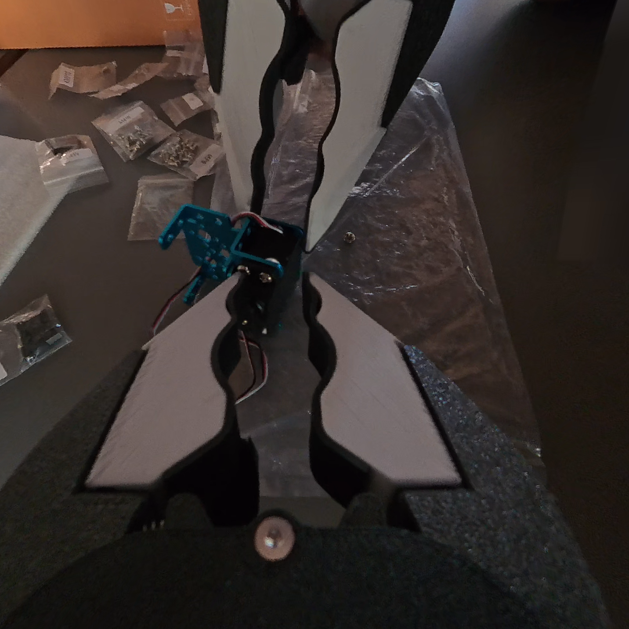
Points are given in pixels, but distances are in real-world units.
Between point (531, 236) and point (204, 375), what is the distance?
22.7cm

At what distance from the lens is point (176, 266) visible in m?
0.216

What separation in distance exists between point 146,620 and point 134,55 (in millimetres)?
416

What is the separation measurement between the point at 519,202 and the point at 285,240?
0.171m

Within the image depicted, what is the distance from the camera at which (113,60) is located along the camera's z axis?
1.006 ft

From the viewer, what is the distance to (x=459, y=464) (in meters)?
0.069

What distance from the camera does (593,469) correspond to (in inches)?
7.01

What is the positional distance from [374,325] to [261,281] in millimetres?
66

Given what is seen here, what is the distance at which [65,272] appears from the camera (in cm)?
21.2

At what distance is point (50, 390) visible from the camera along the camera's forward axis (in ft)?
0.592

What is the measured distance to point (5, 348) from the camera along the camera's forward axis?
186 millimetres

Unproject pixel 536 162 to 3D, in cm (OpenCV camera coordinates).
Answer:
(15.0, -10.6, 26.0)

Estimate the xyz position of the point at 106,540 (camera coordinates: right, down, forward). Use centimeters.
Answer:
(-3.2, 3.5, 5.2)

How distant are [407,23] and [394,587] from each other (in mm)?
166

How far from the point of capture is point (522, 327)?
0.679 feet

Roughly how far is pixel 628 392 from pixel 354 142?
0.599 ft

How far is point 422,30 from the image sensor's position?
13.2cm

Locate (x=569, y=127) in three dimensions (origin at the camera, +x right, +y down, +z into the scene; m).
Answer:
(0.182, -0.136, 0.276)
